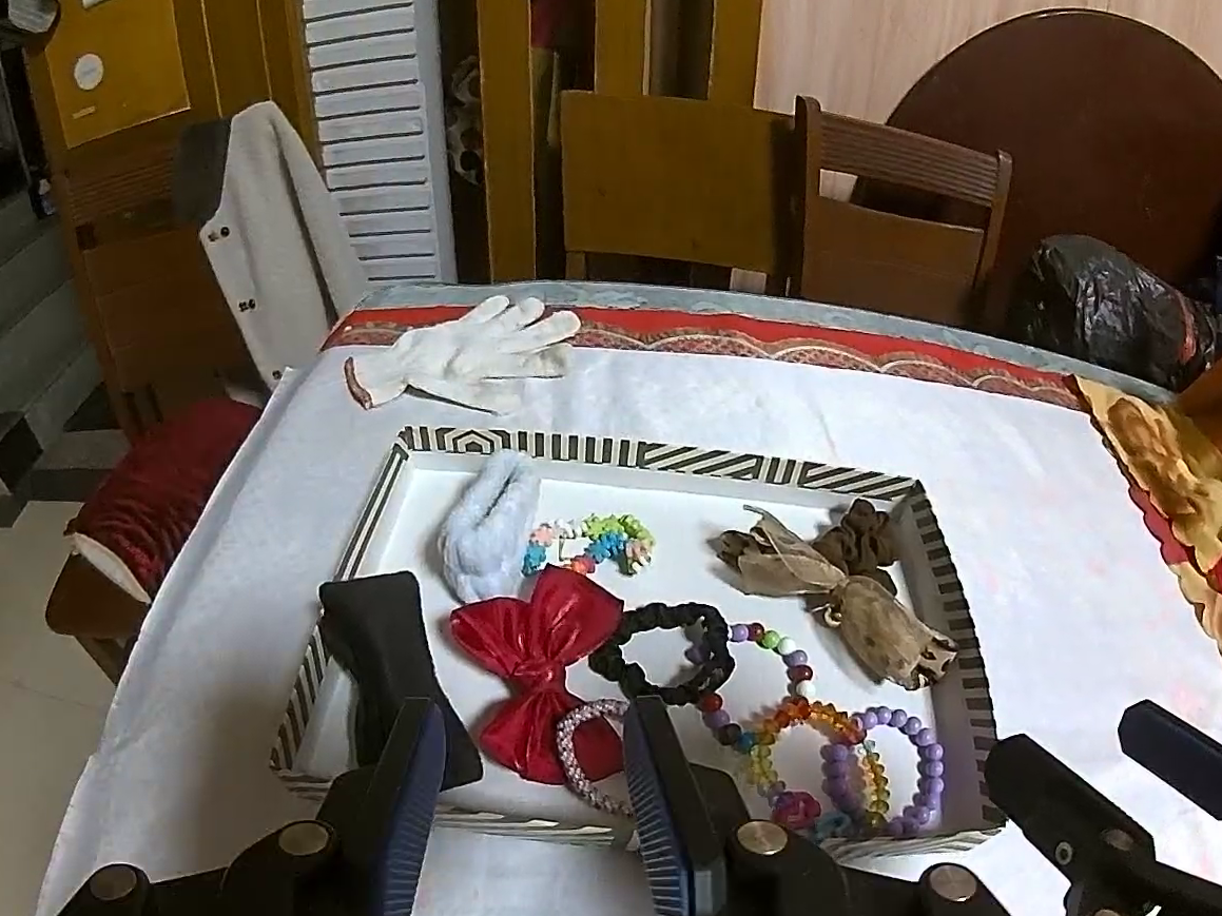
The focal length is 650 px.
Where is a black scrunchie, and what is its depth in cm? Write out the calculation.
Position in the image: (608, 662)
Edge pixels: (590, 654), (730, 654)
Apparent size = 730 - 590 = 140 px
Actual size: about 6.8 cm
Depth = focal length * actual size / apparent size = 650 * 6.8 / 140 = 31.6 cm
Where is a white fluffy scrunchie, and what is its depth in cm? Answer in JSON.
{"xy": [485, 533], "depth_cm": 31.3}
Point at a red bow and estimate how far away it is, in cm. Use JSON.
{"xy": [515, 639], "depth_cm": 30.2}
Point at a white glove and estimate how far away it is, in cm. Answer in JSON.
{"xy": [468, 363], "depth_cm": 48.3}
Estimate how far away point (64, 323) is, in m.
1.843
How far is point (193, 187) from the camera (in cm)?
74.7
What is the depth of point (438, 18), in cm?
81.4
